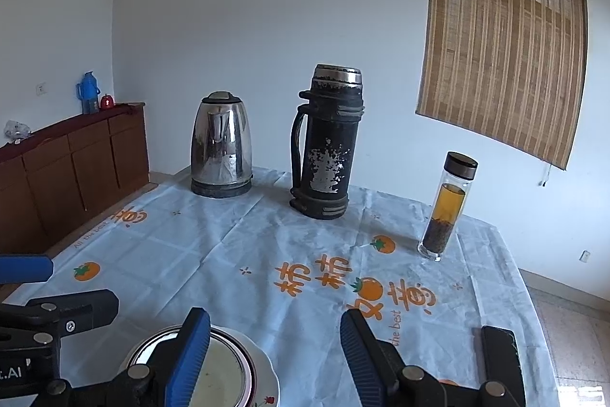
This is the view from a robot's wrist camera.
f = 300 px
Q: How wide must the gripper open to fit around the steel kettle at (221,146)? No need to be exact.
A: about 147 millimeters
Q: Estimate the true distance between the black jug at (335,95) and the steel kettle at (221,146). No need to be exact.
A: about 293 millimeters
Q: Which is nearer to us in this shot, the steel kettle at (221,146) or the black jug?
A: the black jug
